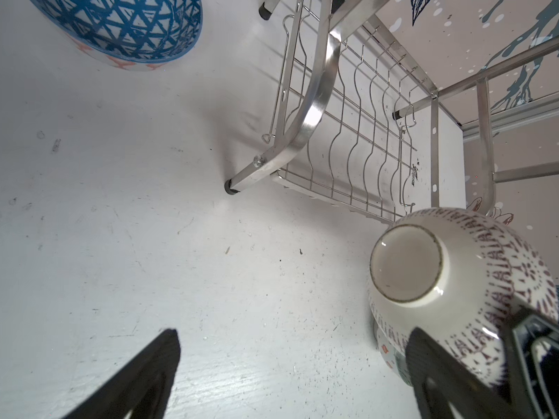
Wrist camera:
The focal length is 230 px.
depth of the blue triangle bowl @ <121, 29> - 8.3 in
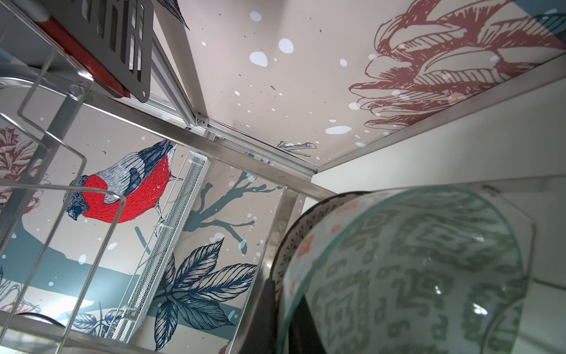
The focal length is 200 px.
depth of point <407, 86> - 10.1 in
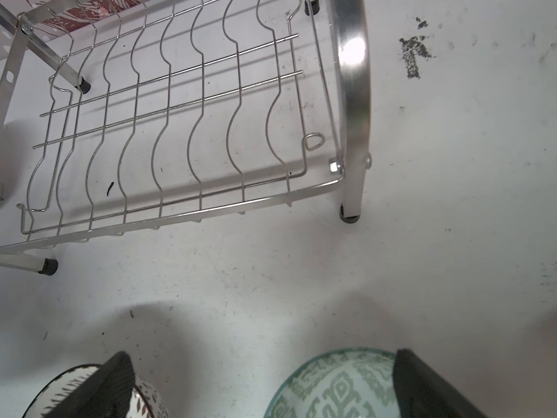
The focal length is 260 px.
depth of point <131, 112> - 12.0 in
